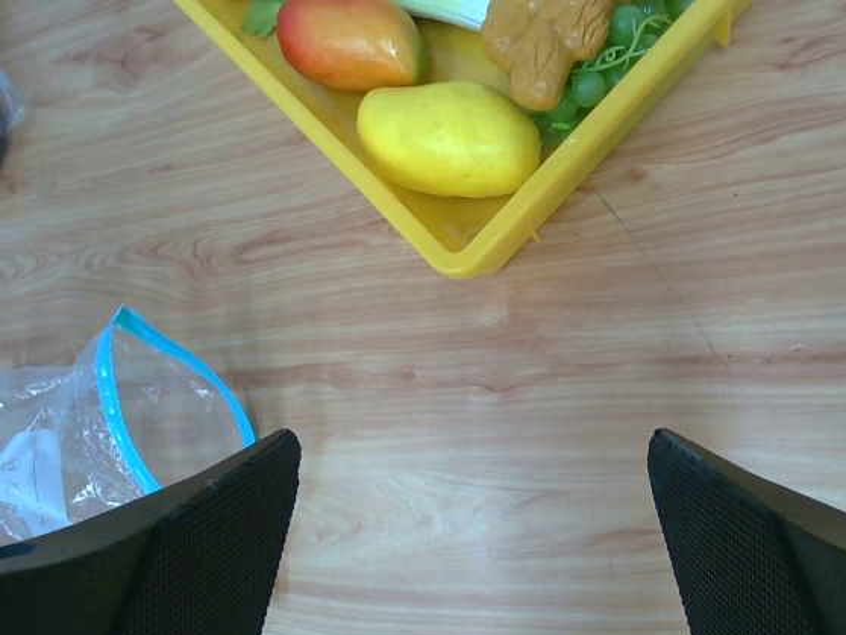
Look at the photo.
Prompt: What side-to-side motion aligns the claw with the blue zip strip?
Options: 20.7 centimeters left | 20.7 centimeters right
Response: 20.7 centimeters left

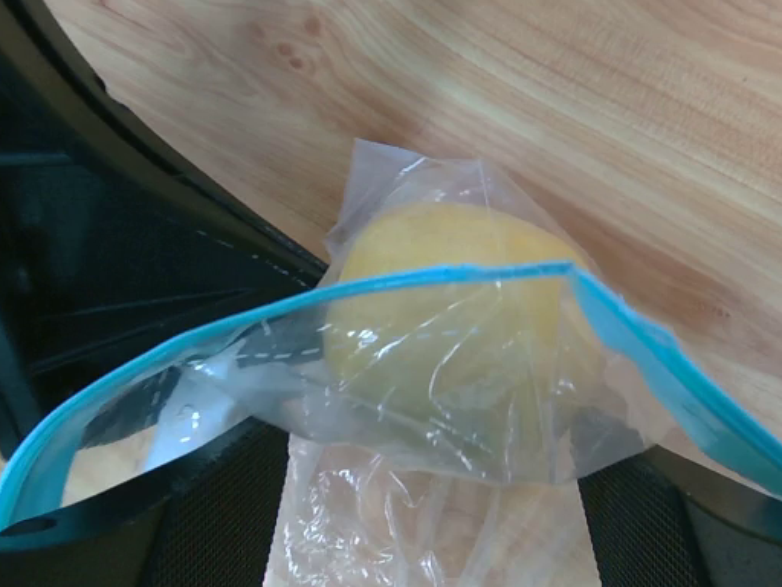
Prompt: What side-to-side motion aligns the claw with the round yellow plastic toy fruit?
Response: 0.9 centimeters right

